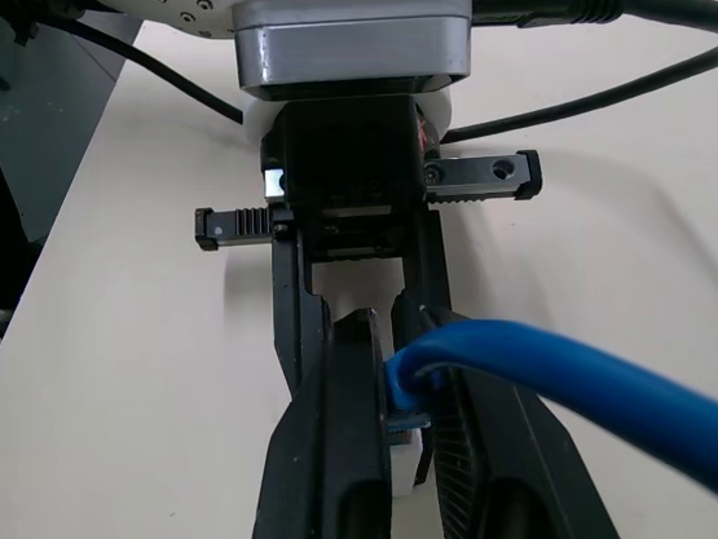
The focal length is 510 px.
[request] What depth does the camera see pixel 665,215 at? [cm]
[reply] The z-distance from the camera to pixel 665,215 is 20.9cm.
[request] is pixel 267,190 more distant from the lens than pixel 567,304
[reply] no
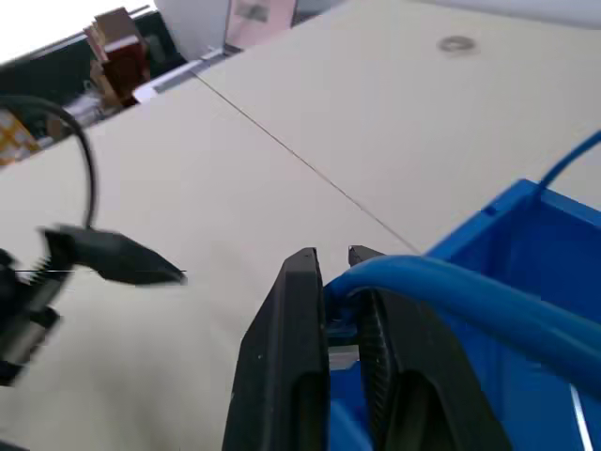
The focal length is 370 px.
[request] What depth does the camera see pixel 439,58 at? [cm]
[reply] The z-distance from the camera to pixel 439,58 is 55.1cm.
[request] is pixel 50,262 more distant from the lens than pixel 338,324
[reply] yes
